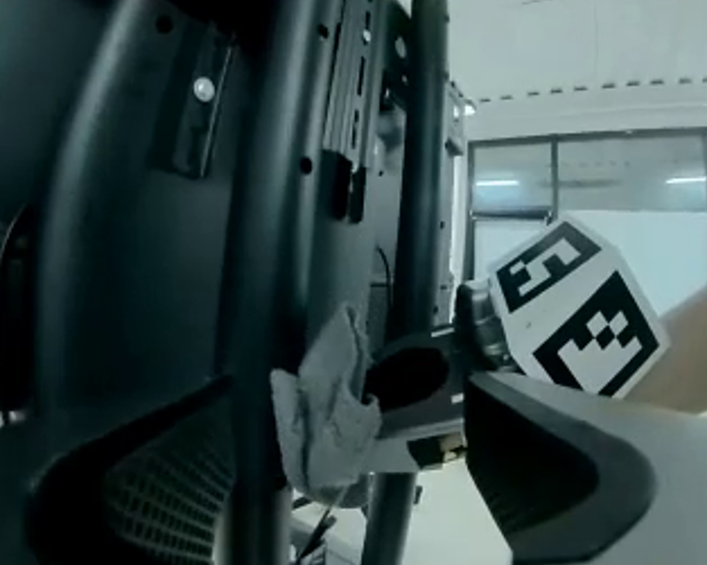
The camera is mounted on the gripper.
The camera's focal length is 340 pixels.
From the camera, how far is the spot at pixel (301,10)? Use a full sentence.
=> The range from the camera to the spot at pixel (301,10) is 16.8 cm.
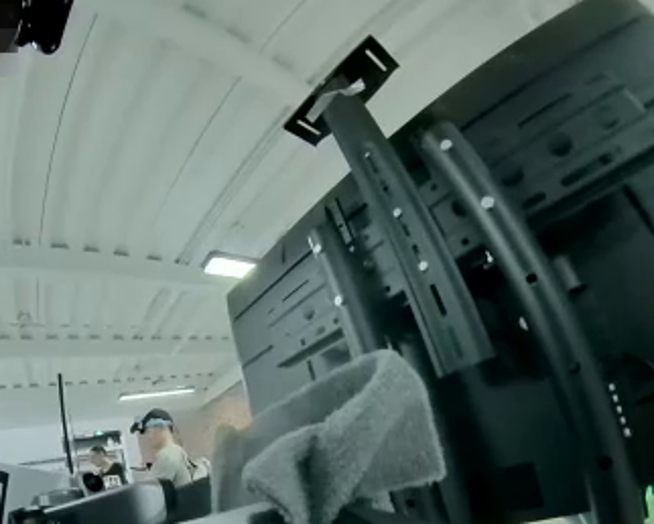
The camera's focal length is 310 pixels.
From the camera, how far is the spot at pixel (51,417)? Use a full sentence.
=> The range from the camera to the spot at pixel (51,417) is 304.5 cm.
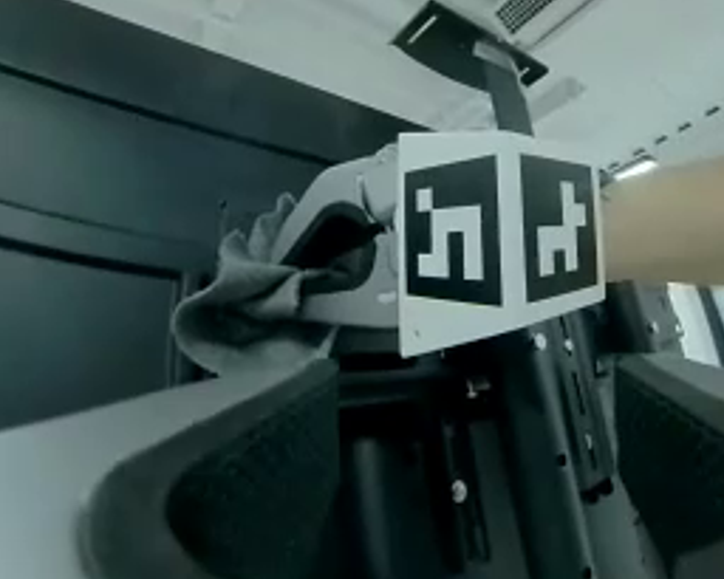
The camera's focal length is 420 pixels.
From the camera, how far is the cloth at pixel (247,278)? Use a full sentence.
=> The range from the camera to the cloth at pixel (247,278) is 24.3 cm.
